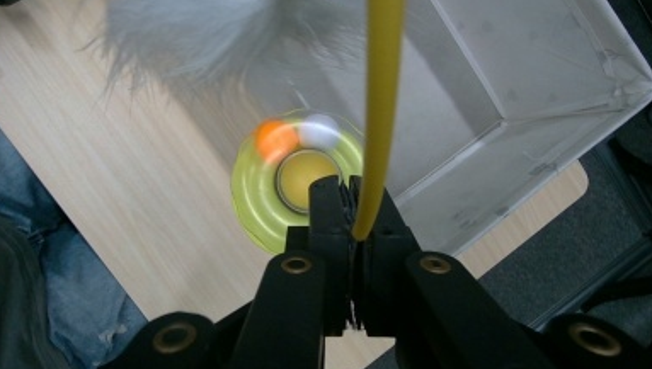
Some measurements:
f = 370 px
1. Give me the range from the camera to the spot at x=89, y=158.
43.1 centimetres
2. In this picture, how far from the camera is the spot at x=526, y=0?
39.1 centimetres
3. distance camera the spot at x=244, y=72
45.9 centimetres
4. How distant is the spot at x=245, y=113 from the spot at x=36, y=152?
25.1 centimetres
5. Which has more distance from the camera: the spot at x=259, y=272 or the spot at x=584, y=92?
the spot at x=259, y=272
